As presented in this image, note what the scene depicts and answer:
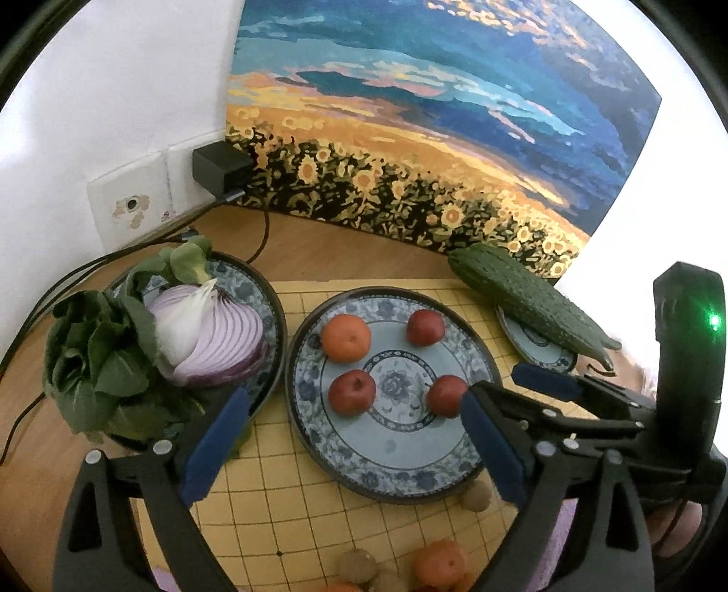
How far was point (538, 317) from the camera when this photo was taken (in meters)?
0.246

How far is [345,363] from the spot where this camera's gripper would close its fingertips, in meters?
0.063

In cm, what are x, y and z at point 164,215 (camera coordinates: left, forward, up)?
(20.9, 24.5, 10.6)

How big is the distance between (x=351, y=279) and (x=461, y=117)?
20.4cm

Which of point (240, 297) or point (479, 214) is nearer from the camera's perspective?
point (240, 297)

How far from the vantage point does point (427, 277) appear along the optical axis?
305 mm

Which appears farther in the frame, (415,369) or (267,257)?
(267,257)

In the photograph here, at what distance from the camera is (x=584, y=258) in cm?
30.4

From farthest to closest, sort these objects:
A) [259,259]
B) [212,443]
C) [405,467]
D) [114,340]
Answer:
[259,259] → [405,467] → [114,340] → [212,443]

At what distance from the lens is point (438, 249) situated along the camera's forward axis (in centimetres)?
33.7

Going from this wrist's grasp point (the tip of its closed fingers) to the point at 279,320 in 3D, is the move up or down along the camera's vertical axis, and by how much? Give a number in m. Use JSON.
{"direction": "up", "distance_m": 0.028}

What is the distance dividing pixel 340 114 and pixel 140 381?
0.895ft

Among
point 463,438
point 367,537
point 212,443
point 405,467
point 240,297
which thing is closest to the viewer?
point 212,443

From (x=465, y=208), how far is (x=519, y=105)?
142 millimetres

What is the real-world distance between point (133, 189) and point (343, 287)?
0.792 feet

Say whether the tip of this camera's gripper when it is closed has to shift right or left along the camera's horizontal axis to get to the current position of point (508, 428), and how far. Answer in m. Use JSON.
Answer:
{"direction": "right", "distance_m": 0.052}

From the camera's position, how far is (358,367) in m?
0.206

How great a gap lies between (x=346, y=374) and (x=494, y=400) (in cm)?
9.2

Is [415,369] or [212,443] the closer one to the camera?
[212,443]

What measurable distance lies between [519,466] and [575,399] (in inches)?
5.56

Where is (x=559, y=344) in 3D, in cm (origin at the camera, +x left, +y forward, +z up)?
(-26.0, 27.5, -4.2)

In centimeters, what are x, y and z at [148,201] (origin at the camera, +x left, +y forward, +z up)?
(21.3, 21.7, 11.5)

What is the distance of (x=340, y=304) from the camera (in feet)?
0.737

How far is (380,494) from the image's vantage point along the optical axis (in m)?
0.141

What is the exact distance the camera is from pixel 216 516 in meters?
0.122

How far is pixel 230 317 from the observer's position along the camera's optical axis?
157 millimetres

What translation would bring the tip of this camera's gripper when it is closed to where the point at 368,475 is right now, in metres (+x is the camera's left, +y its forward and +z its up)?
(-0.011, 0.024, -0.069)
